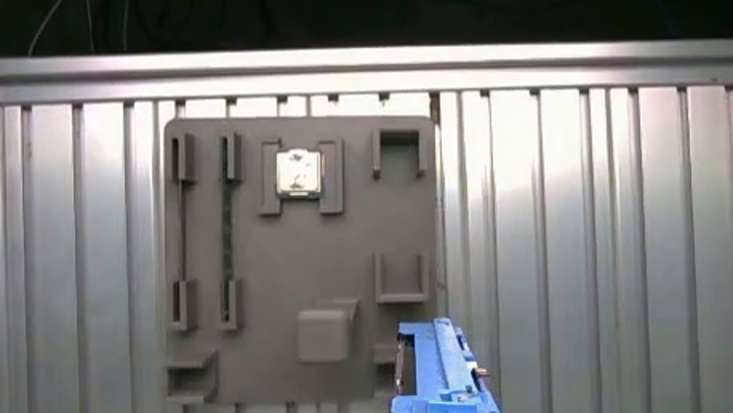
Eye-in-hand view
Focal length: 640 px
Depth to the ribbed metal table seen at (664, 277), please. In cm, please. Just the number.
50.6

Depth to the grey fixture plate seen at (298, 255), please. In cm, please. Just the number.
48.4

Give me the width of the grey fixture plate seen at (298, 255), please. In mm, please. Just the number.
204

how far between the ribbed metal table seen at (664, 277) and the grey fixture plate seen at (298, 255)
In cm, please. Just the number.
29.1

